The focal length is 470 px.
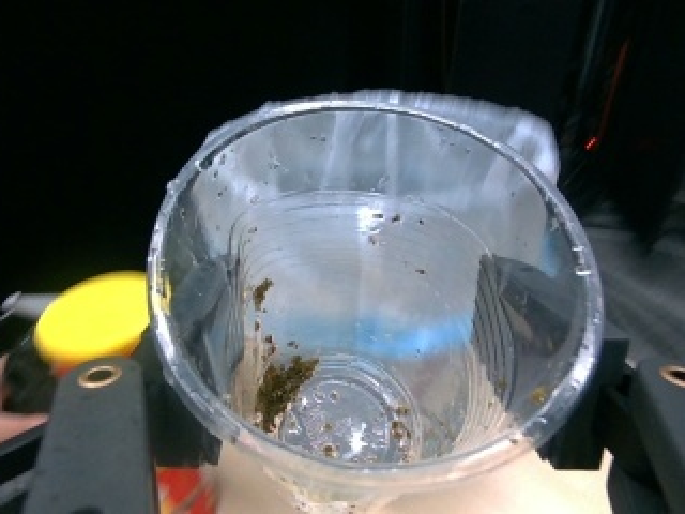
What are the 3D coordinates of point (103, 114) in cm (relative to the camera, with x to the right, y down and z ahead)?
(-54.5, -32.5, 102.8)

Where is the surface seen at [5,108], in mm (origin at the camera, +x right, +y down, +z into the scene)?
(-664, -293, 872)

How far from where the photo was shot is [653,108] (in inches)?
66.94

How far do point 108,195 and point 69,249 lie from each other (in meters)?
0.155

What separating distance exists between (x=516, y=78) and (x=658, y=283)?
90.4 centimetres

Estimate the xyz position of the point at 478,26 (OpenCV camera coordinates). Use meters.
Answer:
(0.459, -0.780, 1.597)

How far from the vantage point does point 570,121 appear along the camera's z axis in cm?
200.7

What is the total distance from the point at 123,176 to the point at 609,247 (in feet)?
6.014

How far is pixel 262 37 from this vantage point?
4.240ft

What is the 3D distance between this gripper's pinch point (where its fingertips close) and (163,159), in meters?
1.204

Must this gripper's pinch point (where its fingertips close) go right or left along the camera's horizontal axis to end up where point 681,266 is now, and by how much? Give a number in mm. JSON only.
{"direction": "right", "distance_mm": 1282}

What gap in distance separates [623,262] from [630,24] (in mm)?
899

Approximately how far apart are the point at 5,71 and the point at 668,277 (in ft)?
6.923

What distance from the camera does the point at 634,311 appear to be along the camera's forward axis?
161.0cm

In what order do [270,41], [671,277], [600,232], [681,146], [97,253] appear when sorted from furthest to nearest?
[600,232] > [671,277] > [681,146] > [270,41] > [97,253]

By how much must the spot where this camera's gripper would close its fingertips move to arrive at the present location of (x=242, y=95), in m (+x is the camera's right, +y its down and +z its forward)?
(-0.289, -0.471, 1.203)

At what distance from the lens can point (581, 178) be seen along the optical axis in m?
2.125

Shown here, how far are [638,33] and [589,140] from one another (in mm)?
434

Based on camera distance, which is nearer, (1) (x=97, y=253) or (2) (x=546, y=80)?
(1) (x=97, y=253)

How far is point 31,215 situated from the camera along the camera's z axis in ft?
3.194

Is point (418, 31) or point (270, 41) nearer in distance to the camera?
point (270, 41)

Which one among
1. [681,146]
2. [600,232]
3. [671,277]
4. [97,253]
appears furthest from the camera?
[600,232]

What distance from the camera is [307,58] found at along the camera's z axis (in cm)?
144.8

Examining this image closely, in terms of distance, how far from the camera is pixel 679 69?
1.552m

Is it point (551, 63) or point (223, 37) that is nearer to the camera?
point (223, 37)

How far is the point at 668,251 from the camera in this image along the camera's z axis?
6.305 ft
